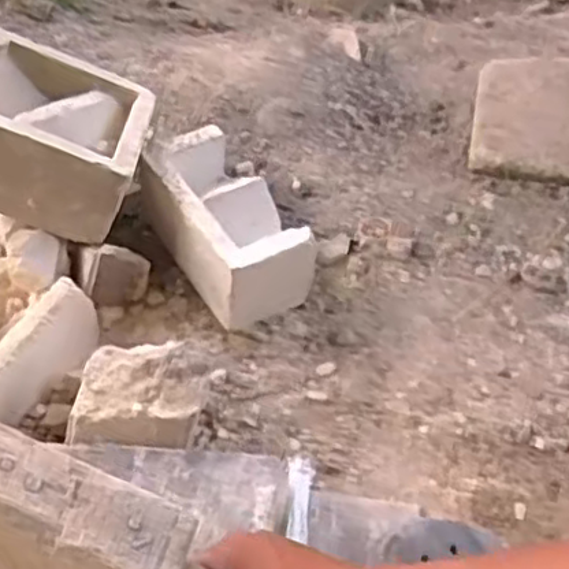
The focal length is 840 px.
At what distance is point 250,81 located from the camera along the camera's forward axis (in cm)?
108.2

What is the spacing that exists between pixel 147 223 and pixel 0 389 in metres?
0.284

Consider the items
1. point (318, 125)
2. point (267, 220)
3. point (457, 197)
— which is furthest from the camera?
point (318, 125)

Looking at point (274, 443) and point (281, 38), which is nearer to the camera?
point (274, 443)

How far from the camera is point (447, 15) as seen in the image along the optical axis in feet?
5.076

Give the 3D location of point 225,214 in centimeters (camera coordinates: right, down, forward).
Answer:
(-6.1, -7.2, 84.7)

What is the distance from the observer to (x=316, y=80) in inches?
44.85

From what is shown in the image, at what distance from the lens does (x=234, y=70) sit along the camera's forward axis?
3.616ft

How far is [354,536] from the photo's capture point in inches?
28.13

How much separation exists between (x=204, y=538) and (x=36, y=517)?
22.4cm

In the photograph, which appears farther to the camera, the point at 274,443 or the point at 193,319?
the point at 193,319

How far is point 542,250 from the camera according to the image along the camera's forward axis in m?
0.922

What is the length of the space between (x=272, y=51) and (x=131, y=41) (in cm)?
21.0

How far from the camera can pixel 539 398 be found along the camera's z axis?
31.71 inches

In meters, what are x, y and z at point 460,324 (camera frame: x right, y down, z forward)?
(0.176, 0.039, 0.865)

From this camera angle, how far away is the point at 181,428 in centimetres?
70.2

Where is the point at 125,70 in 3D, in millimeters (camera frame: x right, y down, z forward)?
(-216, -290, 1105)

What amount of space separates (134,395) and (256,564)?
251 mm

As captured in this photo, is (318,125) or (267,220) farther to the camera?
(318,125)

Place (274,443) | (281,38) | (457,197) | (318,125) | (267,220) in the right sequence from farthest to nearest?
(281,38)
(318,125)
(457,197)
(267,220)
(274,443)

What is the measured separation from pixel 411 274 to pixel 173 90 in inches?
16.30

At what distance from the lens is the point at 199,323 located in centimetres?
87.1

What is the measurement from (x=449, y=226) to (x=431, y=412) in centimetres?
23.5
